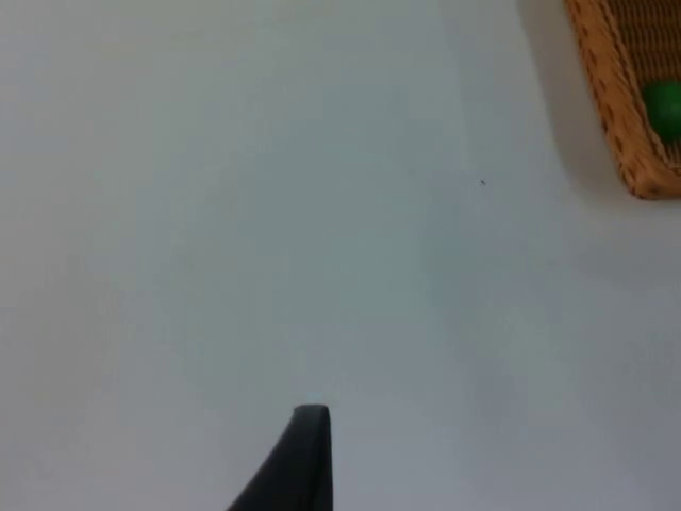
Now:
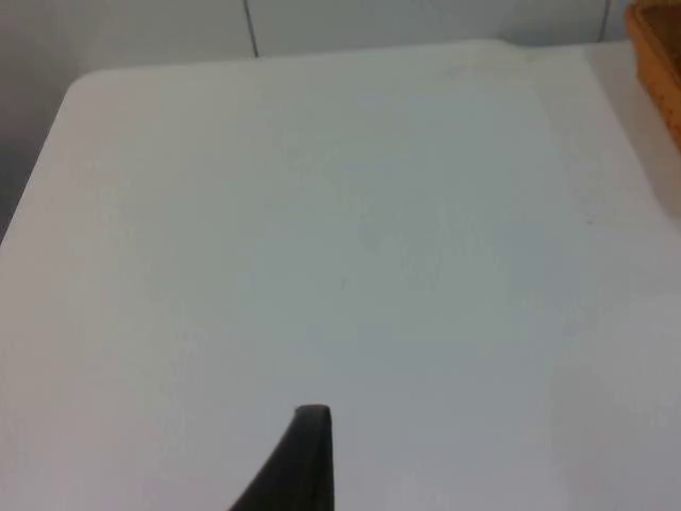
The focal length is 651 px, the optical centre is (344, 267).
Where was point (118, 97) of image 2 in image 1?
out of view
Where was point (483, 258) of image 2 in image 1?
[363, 231]
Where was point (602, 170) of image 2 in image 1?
[503, 108]
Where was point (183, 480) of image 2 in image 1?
out of view
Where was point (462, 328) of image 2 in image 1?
[336, 331]
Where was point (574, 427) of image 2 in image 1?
[453, 458]
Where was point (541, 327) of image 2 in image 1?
[424, 328]
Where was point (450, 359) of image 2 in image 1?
[322, 375]
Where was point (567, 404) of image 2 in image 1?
[448, 428]
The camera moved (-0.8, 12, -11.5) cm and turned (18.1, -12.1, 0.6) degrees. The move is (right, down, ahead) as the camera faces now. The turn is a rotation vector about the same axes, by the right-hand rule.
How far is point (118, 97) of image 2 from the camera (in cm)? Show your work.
Match in image 1: out of view, so can't triangulate
Estimated depth ≈ 72.6 cm
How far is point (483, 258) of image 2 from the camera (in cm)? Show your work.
Match in image 1: (363, 231)
Lens distortion: small
Without the rotation = (363, 231) rotated by (-18.1, 12.1, -0.6) degrees = (509, 443)
Shift in y = 443 − 258 = 185 px
Pixels from centre = 443 − 267 = 176 px
Depth = (focal length × move down − pixels from centre × move ahead) / shift = (651 × 12 − 176 × (-11.5)) / 185 = (7812 − (-2024)) / 185 = 9836 / 185 = 53.2 cm
